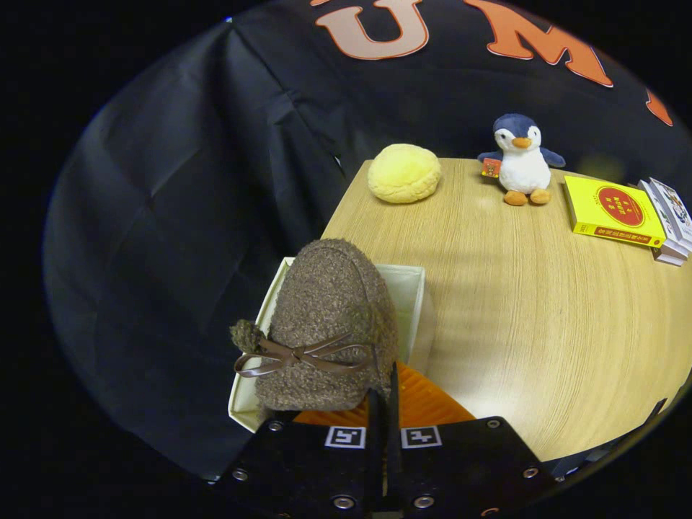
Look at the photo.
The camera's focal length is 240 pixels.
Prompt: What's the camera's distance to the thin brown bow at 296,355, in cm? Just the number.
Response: 11.4

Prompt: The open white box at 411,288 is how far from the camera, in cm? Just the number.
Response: 23.3

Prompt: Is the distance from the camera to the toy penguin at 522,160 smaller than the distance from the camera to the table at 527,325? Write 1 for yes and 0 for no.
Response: 0

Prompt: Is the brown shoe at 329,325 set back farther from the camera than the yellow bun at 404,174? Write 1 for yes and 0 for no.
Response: 0

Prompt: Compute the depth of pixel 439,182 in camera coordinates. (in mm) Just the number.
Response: 534

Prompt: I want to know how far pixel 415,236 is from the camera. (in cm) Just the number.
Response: 47.1

